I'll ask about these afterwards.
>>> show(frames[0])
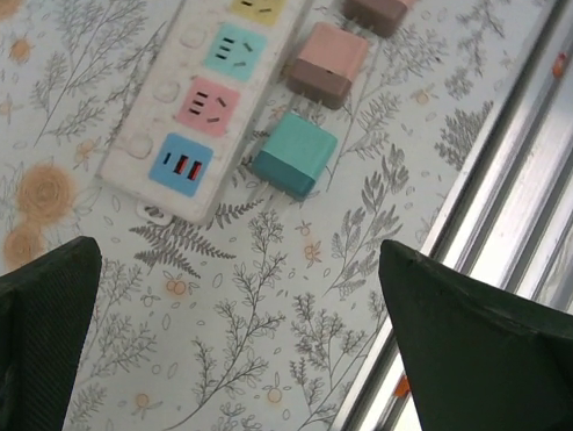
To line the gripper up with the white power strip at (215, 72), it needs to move 1.6 cm to the left.
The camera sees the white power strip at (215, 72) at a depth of 30.5 cm.
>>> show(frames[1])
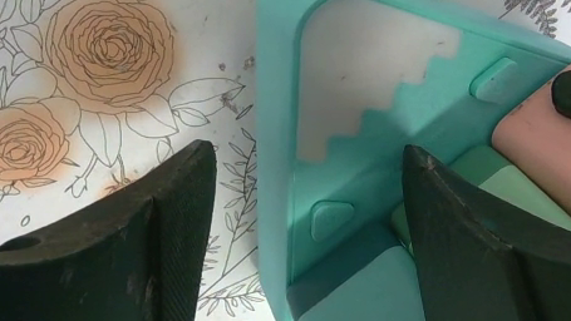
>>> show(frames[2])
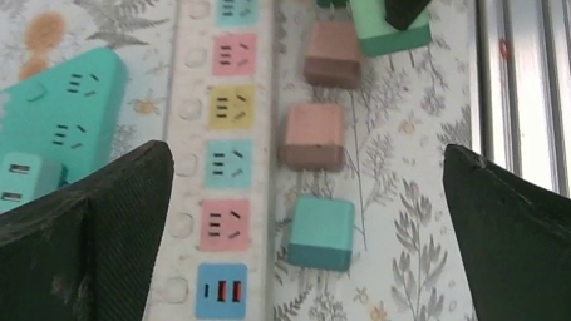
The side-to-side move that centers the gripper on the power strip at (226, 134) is 5.7 cm to the left.
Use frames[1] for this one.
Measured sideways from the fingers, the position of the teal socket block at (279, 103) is 0.7 cm to the left.
